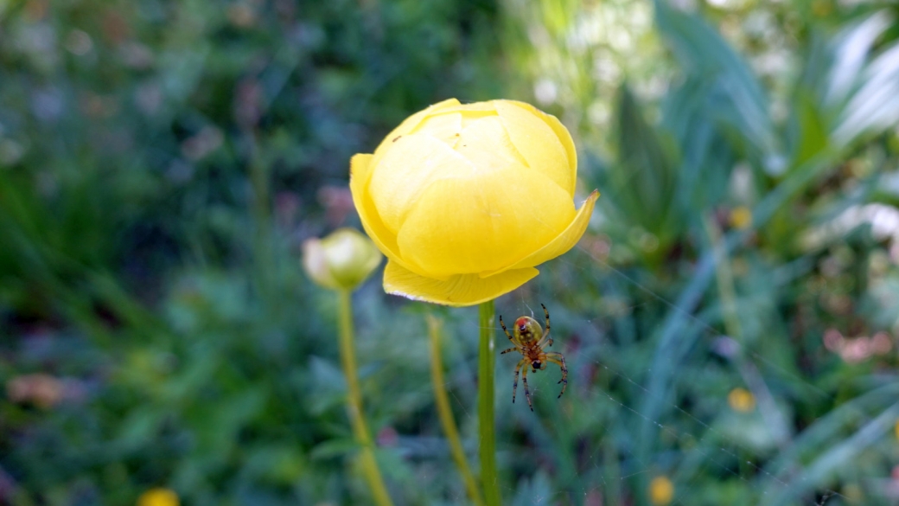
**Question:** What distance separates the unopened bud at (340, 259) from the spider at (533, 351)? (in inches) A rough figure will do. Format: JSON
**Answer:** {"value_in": 2}

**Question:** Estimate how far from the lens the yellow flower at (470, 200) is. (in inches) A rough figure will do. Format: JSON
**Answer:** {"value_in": 4}

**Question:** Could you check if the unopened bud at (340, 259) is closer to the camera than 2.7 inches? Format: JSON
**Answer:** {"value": false}

